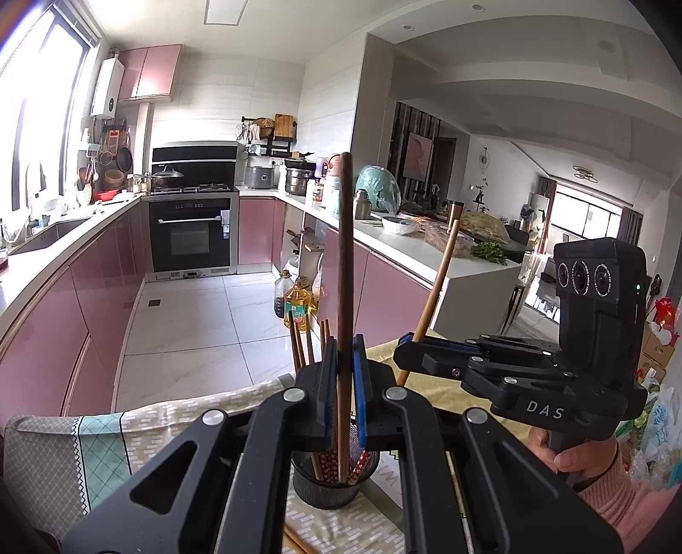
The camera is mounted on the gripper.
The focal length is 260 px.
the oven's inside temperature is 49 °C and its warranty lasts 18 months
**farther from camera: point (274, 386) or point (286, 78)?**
Probably point (286, 78).

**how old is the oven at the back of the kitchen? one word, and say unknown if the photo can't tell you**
unknown

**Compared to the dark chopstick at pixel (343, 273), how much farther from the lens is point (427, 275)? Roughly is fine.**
Approximately 70cm.

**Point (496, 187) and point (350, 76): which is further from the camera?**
The more distant is point (496, 187).

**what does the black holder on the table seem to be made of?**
metal mesh

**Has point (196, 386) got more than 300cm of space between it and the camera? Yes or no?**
no

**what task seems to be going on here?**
moving chopsticks with grippers

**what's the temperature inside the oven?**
49 °c

